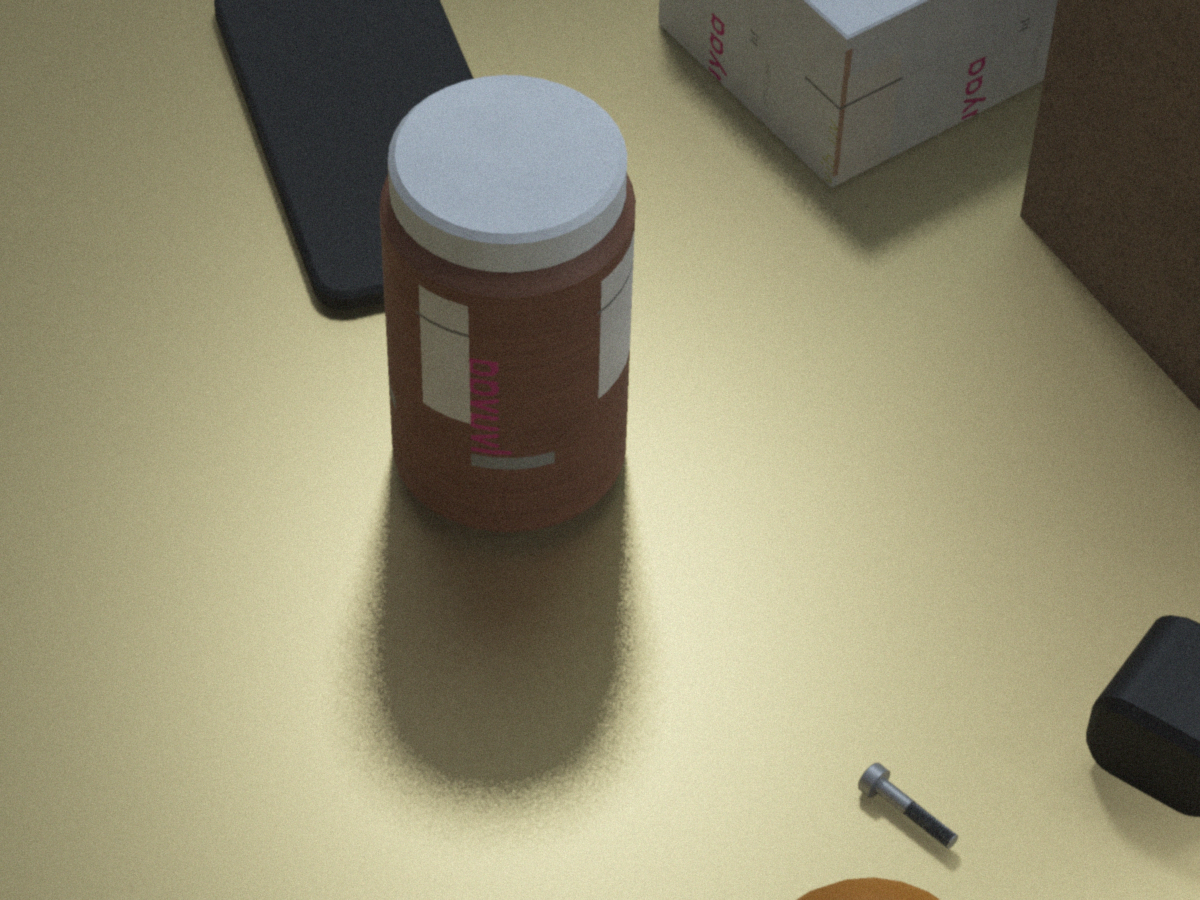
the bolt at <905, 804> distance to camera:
86 cm
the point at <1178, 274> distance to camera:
95 cm
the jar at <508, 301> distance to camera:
85 cm
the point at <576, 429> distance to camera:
90 cm
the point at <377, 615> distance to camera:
91 cm
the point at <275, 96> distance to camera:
104 cm
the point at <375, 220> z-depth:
100 cm
